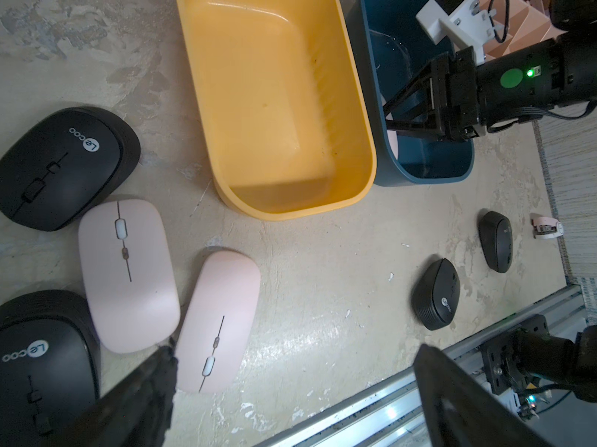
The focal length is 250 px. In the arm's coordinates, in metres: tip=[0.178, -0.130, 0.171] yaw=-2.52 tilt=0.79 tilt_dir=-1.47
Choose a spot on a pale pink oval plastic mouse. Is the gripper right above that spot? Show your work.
Pale pink oval plastic mouse: at (212, 342)
Where the gripper would land: (229, 309)
Error right in the image ≈ -0.012 m
Error up in the image ≈ -0.024 m
Image right, in the arm's axes = (cos(yaw), sin(yaw)) = (cos(-2.52), sin(-2.52)) = (-0.813, -0.582)
Image up, in the arm's axes = (-sin(yaw), cos(yaw)) = (0.582, -0.813)
Move = error right × image right + error up × image up = -0.012 × (-0.813, -0.582) + (-0.024) × (0.582, -0.813) = (-0.004, 0.026) m
Goal = tip + move = (0.178, -0.130) + (-0.004, 0.026) = (0.174, -0.104) m
Distance to move = √((-0.004)² + 0.026²) = 0.026 m
Lined up (within 0.02 m)? 0.026 ≥ 0.02, so no
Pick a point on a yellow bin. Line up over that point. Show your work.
Yellow bin: at (281, 106)
Where the gripper would land: (229, 309)
Error right in the image ≈ 0.048 m
Error up in the image ≈ 0.201 m
Image right, in the arm's axes = (cos(yaw), sin(yaw)) = (cos(-2.52), sin(-2.52)) = (-0.813, -0.582)
Image up, in the arm's axes = (-sin(yaw), cos(yaw)) = (0.582, -0.813)
Move = error right × image right + error up × image up = 0.048 × (-0.813, -0.582) + 0.201 × (0.582, -0.813) = (0.078, -0.191) m
Goal = tip + move = (0.178, -0.130) + (0.078, -0.191) = (0.256, -0.321) m
Distance to move = √(0.078² + (-0.191)²) = 0.206 m
Lined up before the move (within 0.02 m)? 0.206 ≥ 0.02, so no
